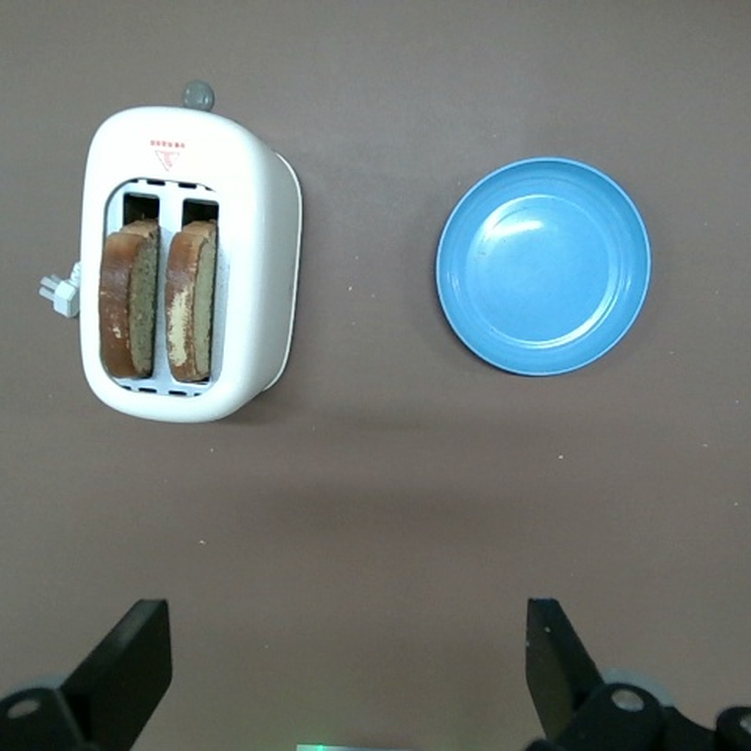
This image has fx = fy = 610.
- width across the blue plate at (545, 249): 19.6 centimetres.
